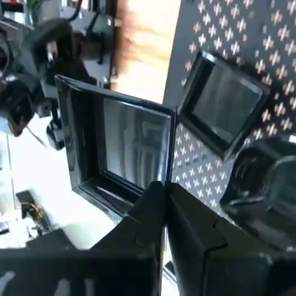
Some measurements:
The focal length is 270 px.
depth at the spot at (x=56, y=137) (mm) ... 385
camera-to-square plate at (x=114, y=143) distance (mm) ... 133
the spot at (x=144, y=155) range from camera (mm) ... 124
the spot at (x=149, y=131) z distance from camera (mm) ... 117
farthest of the spot at (x=181, y=250) and the spot at (x=134, y=20) ... spot at (x=134, y=20)
nearest to cam (the spot at (x=222, y=164)|the spot at (x=255, y=272)) ... spot at (x=255, y=272)
